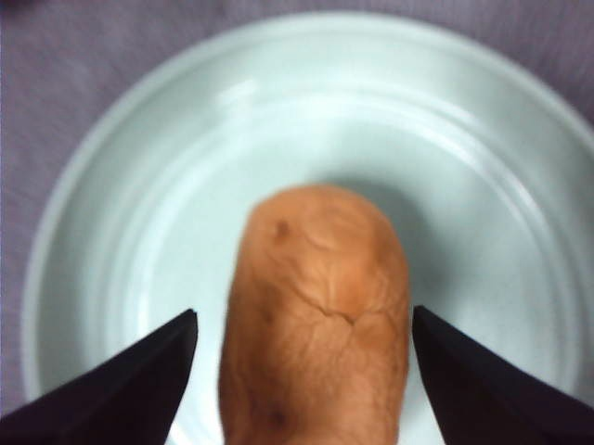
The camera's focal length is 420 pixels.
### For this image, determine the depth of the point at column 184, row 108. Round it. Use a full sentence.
The point at column 184, row 108 is at a depth of 6 inches.

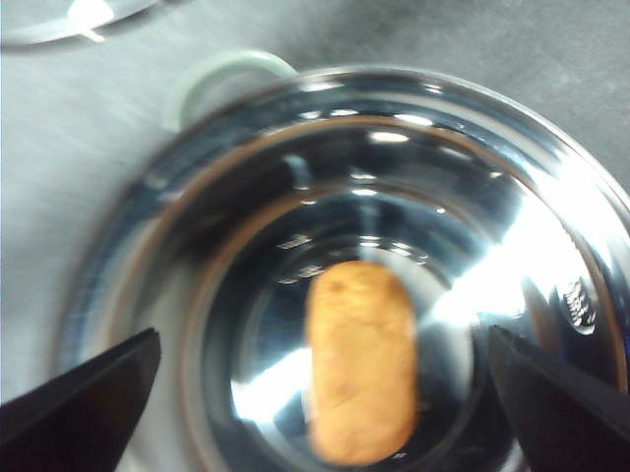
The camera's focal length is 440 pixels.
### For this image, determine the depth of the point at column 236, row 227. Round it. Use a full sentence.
The point at column 236, row 227 is at a depth of 9 inches.

